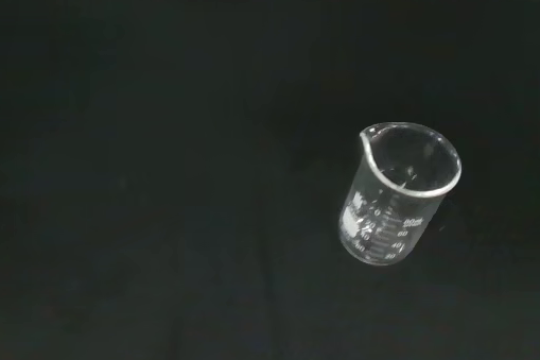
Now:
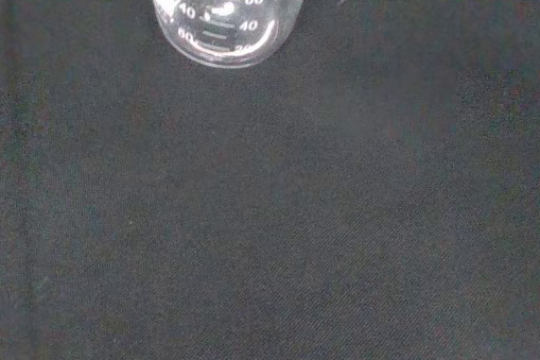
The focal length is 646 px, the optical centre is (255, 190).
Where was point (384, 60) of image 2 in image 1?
[470, 262]
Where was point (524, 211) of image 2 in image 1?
out of view
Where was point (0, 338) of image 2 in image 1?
out of view
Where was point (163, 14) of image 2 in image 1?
[348, 235]
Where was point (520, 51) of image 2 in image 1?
out of view
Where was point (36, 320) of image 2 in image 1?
out of view
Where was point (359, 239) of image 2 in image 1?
out of view
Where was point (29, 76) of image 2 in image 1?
[275, 262]
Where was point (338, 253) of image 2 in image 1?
out of view
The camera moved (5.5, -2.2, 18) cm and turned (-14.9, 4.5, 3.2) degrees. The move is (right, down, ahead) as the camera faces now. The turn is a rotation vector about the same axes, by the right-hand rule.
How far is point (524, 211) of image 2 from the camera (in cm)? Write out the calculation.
Match in image 1: out of view, so can't triangulate
Depth ≈ 22.6 cm
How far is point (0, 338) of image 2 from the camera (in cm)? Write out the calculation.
Match in image 1: out of view, so can't triangulate
Depth ≈ 18.2 cm
